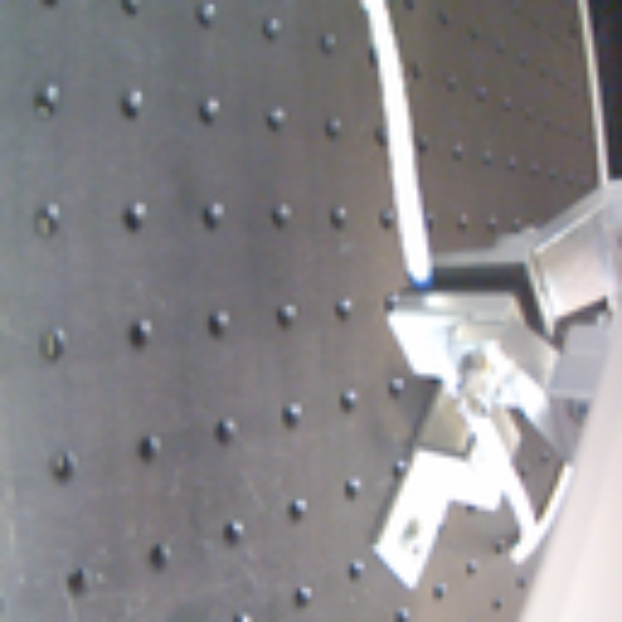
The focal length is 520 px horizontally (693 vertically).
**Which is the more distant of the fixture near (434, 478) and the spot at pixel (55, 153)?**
the fixture near (434, 478)

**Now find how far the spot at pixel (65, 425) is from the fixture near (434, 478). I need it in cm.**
approximately 14.4 cm

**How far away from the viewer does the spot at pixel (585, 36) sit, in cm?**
approximately 33.7 cm

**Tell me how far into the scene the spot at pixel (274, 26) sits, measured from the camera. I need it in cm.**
approximately 16.7 cm

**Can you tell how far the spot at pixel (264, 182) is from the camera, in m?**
approximately 0.163 m

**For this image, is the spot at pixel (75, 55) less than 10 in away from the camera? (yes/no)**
yes

